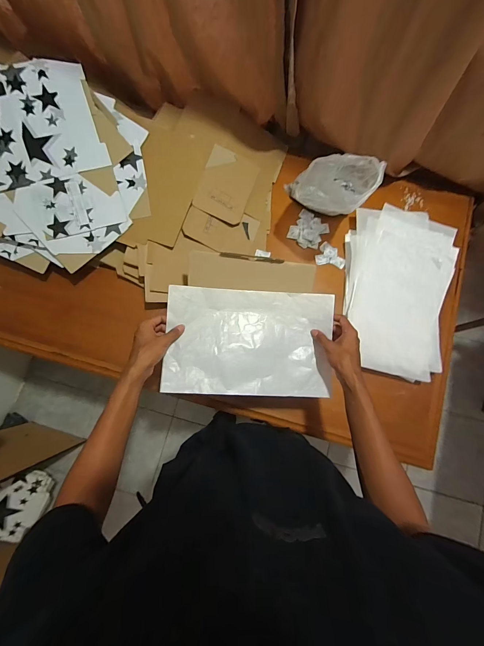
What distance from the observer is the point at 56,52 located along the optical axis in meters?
0.803

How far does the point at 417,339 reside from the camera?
736 mm

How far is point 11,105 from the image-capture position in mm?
664

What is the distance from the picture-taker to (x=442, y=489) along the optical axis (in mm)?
1394

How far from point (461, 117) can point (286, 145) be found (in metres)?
0.427

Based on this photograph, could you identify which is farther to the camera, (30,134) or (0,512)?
(0,512)

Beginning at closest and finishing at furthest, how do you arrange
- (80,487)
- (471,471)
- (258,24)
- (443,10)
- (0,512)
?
(80,487) < (443,10) < (258,24) < (0,512) < (471,471)

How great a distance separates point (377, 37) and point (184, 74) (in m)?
0.453

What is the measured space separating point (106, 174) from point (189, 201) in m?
0.215

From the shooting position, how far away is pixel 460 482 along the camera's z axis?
137.5 cm

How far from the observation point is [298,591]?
33.6 cm

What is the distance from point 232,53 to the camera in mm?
630

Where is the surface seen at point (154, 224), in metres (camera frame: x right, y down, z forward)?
(-0.224, -0.251, 0.721)

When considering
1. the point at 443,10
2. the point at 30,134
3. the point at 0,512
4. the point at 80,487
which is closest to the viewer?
the point at 80,487

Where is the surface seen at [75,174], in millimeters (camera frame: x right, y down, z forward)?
(-410, -364, 696)

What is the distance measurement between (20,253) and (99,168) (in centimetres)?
29.8

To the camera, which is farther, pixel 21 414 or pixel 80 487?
pixel 21 414

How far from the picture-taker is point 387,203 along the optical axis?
788 millimetres

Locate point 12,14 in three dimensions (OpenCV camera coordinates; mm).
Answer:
(-588, -789, 726)

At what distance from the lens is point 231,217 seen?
754 millimetres

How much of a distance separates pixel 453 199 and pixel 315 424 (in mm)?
746

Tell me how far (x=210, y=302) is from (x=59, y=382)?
4.137ft

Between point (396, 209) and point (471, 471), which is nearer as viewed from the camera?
point (396, 209)
